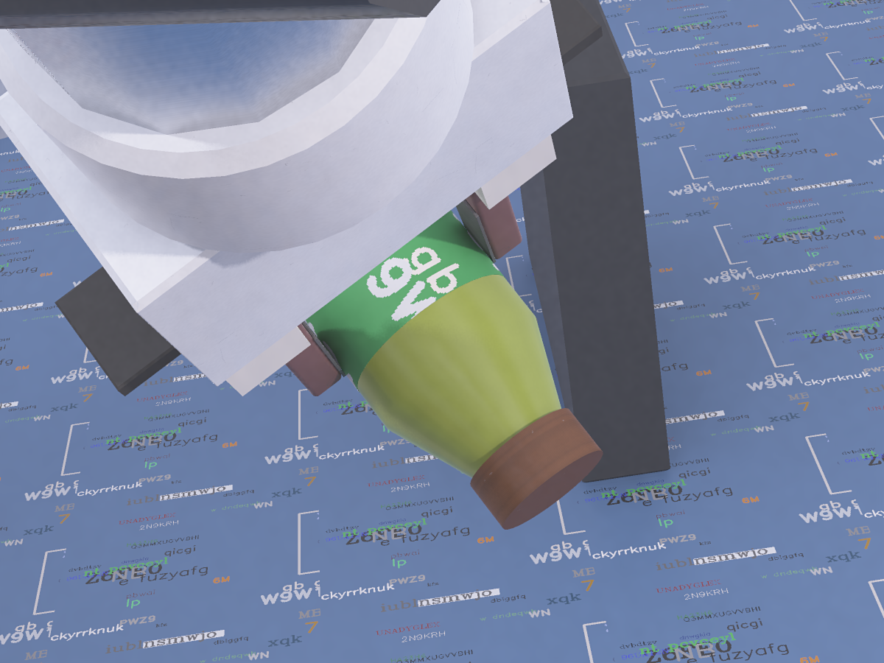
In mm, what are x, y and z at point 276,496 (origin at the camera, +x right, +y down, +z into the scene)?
(-167, 167, 2073)

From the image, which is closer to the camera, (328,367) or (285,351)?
(285,351)

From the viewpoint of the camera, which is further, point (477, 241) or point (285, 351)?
point (477, 241)

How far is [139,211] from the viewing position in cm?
32.7

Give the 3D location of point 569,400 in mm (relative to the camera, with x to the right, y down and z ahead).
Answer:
(125, 68, 2010)

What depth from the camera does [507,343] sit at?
1.580 ft

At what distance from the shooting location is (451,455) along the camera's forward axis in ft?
1.597

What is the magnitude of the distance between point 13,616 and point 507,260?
2.644ft

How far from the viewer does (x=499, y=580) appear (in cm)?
188.7

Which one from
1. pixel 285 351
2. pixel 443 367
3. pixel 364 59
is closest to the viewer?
pixel 364 59

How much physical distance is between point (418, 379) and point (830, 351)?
174.9 centimetres

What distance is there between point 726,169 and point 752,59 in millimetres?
384

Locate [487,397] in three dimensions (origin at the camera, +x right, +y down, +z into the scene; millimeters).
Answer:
(11, 15, 478)

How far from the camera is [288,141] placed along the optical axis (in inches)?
11.67

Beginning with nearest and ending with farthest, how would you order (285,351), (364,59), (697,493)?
(364,59), (285,351), (697,493)

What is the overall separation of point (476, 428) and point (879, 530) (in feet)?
4.784

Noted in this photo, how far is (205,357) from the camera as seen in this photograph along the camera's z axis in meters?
0.378

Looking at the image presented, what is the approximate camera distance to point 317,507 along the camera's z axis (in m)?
2.044

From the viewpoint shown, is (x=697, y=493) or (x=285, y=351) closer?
(x=285, y=351)

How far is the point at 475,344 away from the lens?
1.568 feet

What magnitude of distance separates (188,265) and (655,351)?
1627 millimetres

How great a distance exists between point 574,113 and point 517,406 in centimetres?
137.2

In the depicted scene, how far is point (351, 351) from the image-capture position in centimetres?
48.9
